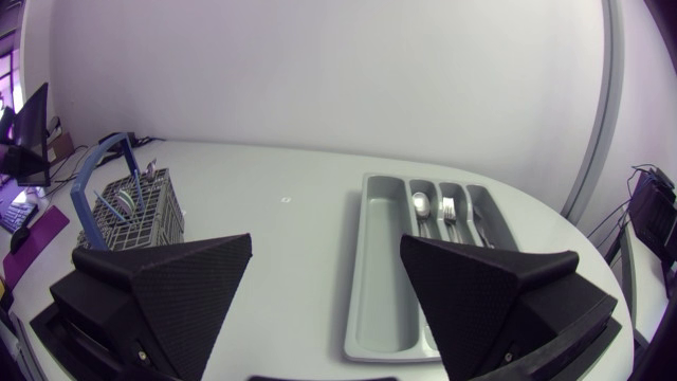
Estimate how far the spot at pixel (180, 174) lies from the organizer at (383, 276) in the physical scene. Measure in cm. 60.0
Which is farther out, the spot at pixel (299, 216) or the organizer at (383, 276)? spot at pixel (299, 216)
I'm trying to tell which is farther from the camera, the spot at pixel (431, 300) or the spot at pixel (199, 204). spot at pixel (199, 204)
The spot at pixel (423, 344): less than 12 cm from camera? No.
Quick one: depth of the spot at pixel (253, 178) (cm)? 58.6
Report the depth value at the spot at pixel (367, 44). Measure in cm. 56.4
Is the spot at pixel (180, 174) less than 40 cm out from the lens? No.
